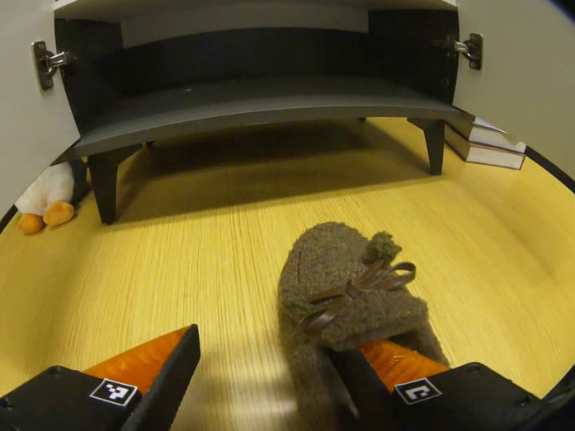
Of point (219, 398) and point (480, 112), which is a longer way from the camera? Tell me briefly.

Point (480, 112) is further.

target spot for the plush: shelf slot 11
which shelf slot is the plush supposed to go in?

it's supposed to go in shelf slot 11.

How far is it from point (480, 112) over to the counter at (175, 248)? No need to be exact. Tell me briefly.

Approximately 16 inches.

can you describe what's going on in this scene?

a gripper with black and orange fingers is reaching over a light wood-look surface, with a fuzzy brown item with a ribbon bow at its right finger. behind it is a dark-based cabinet on short legs. a plush with orange feet sits off to the left and some books lie on the right.

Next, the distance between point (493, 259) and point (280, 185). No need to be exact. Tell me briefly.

My estimate is 11 inches.

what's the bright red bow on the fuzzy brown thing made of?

the bow isn't bright red, it's brown, and it looks like a shiny ribbon or cord.

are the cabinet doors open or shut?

they're open.

